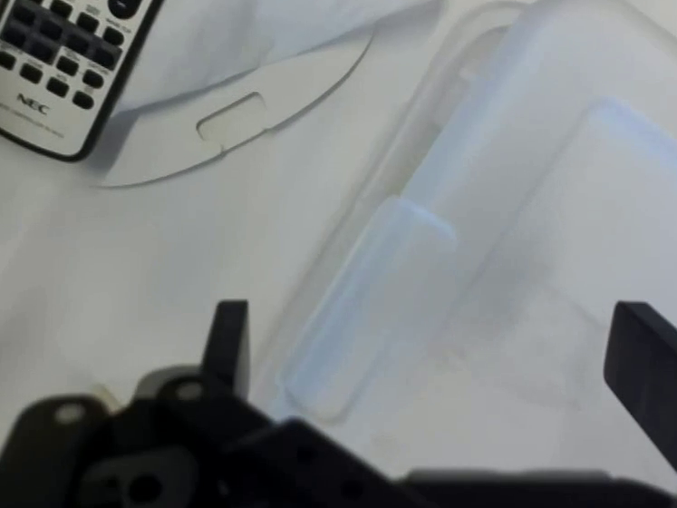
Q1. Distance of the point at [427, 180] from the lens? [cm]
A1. 17.3 cm

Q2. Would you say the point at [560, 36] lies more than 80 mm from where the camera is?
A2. yes

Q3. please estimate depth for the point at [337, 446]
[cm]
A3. 9.4 cm

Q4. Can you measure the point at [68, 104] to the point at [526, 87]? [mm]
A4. 167 mm

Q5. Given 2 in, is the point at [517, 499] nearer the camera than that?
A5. no

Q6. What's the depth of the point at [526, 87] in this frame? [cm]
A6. 17.0 cm

